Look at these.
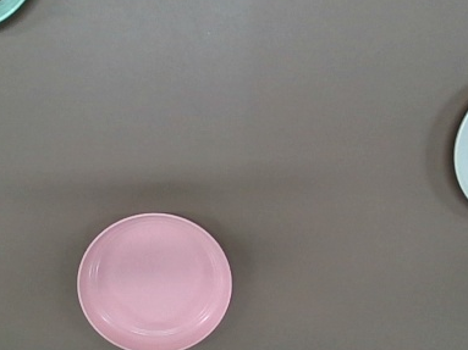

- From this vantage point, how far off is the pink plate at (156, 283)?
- about 624 mm
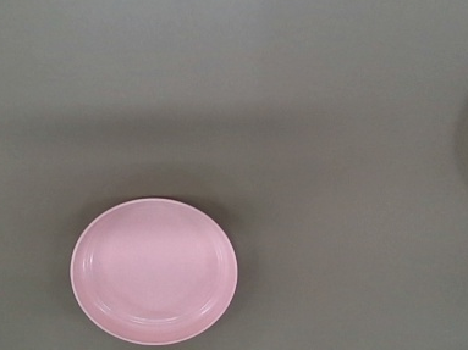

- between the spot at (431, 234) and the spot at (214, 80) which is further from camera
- the spot at (431, 234)
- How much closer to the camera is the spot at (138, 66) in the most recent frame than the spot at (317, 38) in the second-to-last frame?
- 79 mm
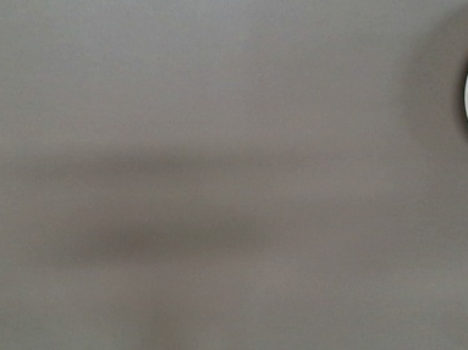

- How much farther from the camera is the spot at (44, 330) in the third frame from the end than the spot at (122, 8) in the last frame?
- 88 mm
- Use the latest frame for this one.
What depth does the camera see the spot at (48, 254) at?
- about 607 mm
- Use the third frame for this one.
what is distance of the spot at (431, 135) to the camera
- about 626 mm
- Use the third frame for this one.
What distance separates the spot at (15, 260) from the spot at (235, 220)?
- about 296 mm
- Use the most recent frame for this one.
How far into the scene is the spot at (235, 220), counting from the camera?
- about 625 mm
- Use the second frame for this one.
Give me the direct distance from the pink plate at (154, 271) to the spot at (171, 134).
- about 174 mm
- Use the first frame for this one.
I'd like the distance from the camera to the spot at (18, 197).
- about 581 mm
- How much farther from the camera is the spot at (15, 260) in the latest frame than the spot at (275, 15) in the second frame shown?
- 101 mm
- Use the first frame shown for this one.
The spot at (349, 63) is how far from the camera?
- about 594 mm
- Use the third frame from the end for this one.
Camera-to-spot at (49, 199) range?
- about 586 mm
